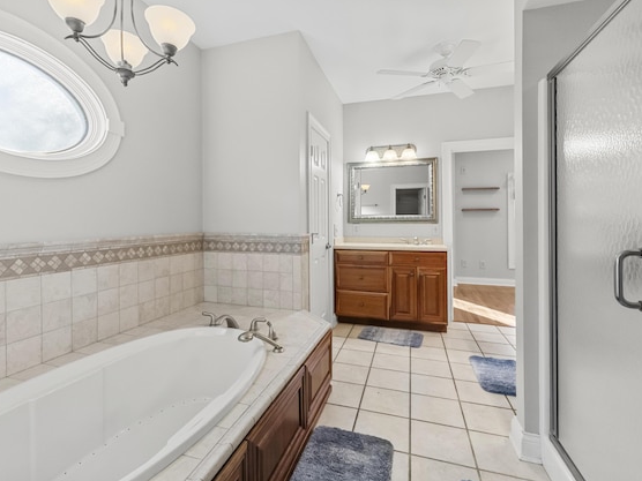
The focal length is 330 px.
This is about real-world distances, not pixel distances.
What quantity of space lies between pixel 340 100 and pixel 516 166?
9.25 feet

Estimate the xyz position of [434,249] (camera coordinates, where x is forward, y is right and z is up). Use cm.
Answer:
(335, 114, -9)

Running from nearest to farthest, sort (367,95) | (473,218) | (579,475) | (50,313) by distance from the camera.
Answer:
(579,475)
(50,313)
(367,95)
(473,218)

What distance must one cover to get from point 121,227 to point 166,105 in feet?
3.27

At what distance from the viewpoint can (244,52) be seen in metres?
2.66

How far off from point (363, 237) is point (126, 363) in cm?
316

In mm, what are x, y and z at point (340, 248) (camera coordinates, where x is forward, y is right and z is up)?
(3579, 199, -88)

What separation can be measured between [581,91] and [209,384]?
2.14 meters

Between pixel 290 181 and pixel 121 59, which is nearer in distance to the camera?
pixel 121 59

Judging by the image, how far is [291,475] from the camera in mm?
1448

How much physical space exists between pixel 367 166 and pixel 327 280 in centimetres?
165

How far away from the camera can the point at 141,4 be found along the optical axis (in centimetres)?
215

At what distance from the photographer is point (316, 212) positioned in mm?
3093

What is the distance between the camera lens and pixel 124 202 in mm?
1993

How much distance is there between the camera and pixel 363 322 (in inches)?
144

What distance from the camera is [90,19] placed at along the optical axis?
112cm

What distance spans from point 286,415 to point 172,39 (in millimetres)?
1650

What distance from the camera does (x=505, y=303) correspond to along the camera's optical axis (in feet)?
14.9

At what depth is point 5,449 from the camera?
1.06 meters

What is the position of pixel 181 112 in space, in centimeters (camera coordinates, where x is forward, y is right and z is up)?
(251, -110, 101)

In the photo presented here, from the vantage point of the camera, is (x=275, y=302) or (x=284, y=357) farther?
(x=275, y=302)

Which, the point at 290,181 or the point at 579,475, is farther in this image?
the point at 290,181

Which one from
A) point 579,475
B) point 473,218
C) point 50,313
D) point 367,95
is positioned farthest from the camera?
point 473,218
